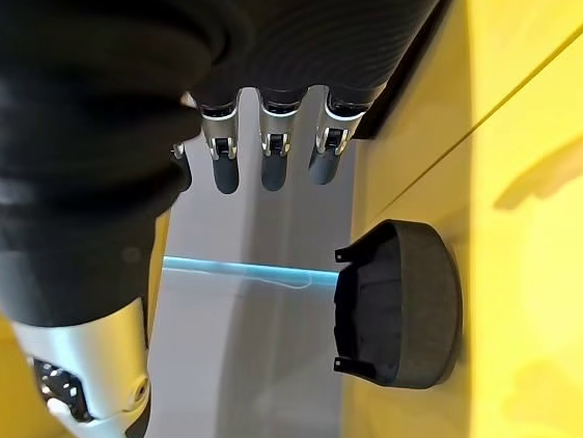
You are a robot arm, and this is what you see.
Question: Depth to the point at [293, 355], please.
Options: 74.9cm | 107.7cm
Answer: 74.9cm

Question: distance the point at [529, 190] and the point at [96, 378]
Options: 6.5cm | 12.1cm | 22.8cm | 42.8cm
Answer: 22.8cm

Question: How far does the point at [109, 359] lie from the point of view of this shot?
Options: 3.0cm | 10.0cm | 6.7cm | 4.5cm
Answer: 6.7cm

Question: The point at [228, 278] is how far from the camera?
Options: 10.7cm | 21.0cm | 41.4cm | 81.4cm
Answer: 81.4cm

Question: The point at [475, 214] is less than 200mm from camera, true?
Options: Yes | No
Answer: No

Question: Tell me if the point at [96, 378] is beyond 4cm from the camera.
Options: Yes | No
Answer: Yes

